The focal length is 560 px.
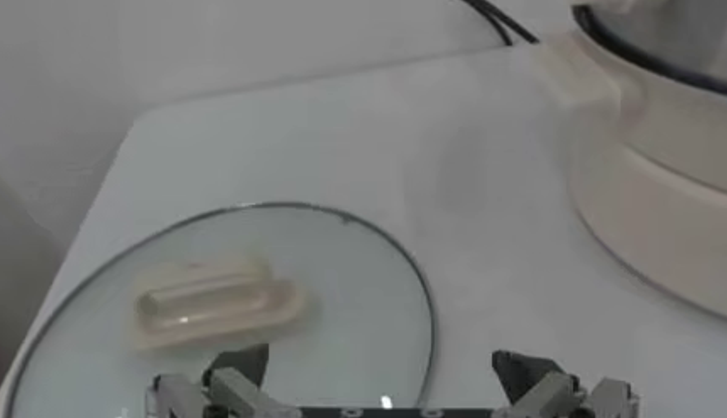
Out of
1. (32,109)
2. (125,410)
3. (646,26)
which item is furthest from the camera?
(32,109)

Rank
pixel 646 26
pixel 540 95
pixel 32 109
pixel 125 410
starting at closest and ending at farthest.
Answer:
pixel 646 26 < pixel 125 410 < pixel 540 95 < pixel 32 109

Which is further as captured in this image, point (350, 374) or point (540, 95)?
point (540, 95)

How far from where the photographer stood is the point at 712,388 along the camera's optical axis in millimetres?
309

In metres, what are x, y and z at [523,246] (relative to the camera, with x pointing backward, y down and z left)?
(-0.413, 0.028, -0.118)

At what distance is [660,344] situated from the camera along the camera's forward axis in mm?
335

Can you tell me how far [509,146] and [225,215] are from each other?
263 millimetres

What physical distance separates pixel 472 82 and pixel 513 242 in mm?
258

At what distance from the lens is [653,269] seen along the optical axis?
35.4cm

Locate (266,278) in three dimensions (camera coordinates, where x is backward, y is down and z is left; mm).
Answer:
(-345, 43, 61)

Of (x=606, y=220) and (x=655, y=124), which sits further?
(x=606, y=220)

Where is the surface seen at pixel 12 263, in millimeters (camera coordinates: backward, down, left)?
(-797, 79, 514)

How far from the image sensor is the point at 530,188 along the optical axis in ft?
1.522

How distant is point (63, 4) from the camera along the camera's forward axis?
594 millimetres

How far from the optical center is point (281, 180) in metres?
0.522

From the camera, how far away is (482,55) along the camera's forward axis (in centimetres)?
66.5

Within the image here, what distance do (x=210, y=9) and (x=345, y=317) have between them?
1.348ft

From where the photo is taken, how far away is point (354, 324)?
14.64 inches

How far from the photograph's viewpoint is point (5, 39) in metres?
0.610

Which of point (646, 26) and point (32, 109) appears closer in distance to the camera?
point (646, 26)

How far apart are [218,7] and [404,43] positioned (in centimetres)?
21.6

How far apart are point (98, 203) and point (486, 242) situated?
0.368 m

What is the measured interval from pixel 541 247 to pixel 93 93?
544 millimetres
